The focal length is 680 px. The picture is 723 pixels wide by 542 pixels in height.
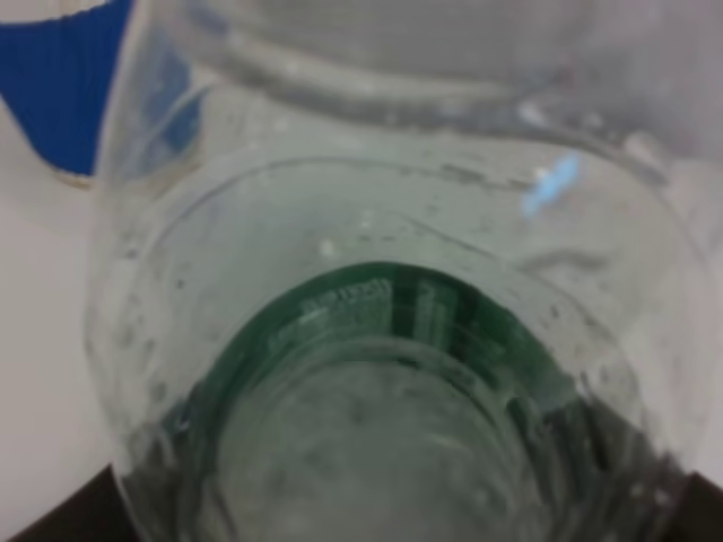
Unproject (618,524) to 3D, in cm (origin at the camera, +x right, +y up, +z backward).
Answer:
(3.4, -3.2, -8.9)

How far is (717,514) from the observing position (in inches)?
3.12

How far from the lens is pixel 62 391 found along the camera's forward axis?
185 mm

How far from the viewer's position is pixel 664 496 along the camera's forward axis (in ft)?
0.274

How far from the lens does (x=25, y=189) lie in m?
0.245

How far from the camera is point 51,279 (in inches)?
8.46

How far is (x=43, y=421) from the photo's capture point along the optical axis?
179mm

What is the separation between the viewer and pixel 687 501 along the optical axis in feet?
0.268

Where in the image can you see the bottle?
(373,340)

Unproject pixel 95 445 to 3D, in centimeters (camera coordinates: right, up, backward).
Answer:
(-6.7, -4.3, -17.4)

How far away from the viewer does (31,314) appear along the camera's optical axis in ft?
0.671
